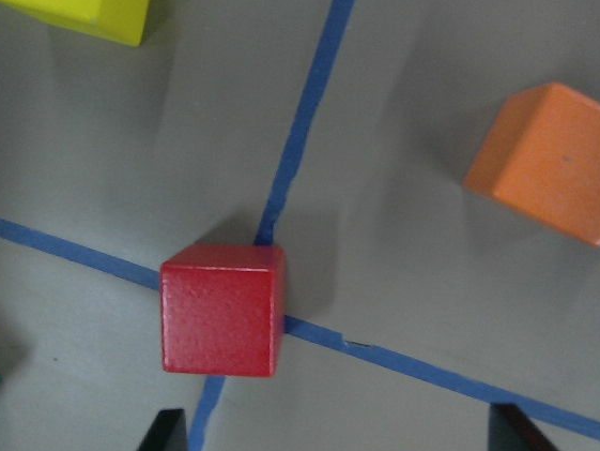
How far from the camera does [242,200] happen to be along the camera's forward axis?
24.9 centimetres

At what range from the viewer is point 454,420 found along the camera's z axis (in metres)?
0.260

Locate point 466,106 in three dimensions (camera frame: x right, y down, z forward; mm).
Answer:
(79, -56, 236)

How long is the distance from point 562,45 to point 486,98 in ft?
0.133

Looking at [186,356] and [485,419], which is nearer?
[186,356]

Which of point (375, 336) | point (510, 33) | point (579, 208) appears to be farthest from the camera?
point (375, 336)

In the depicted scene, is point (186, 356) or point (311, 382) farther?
point (311, 382)

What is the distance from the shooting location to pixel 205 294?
0.206 metres

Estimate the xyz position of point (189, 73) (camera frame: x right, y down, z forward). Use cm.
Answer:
(-5.3, -7.3, 24.0)

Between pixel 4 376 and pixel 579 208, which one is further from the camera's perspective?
pixel 4 376

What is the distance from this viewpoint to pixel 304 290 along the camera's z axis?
0.254 metres

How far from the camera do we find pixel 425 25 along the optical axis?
232 mm

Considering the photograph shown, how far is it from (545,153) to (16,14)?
0.812 ft

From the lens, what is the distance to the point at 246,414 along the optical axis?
266 mm

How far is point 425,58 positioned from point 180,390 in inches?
8.25

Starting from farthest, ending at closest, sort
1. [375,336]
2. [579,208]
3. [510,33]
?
[375,336]
[510,33]
[579,208]

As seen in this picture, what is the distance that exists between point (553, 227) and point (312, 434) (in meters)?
0.161

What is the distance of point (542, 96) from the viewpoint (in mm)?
191

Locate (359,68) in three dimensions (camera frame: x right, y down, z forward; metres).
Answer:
(0.028, -0.074, 0.236)

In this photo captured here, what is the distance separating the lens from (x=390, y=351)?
25.6 centimetres

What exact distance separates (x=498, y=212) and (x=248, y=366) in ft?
0.459

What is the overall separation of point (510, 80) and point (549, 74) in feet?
0.058

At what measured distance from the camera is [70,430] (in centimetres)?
27.2
